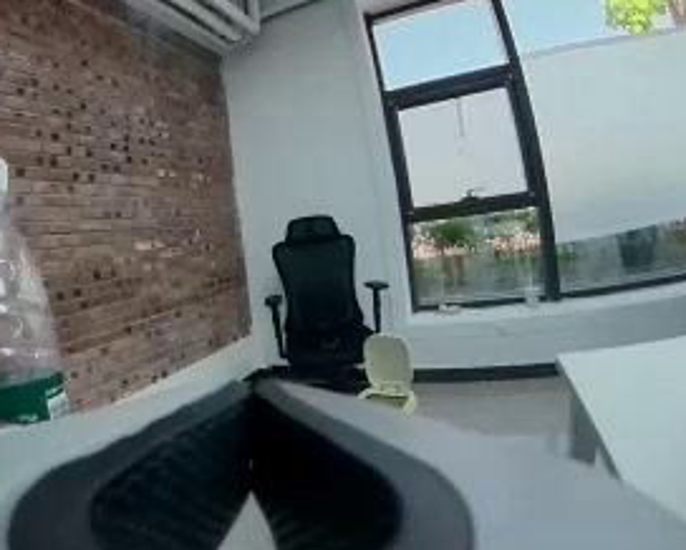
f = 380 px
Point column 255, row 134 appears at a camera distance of 256cm.
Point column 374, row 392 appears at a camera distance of 155cm.
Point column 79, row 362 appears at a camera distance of 141cm.
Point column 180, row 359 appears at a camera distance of 205cm.
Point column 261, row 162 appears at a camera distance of 258cm.
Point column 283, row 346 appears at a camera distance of 214cm.
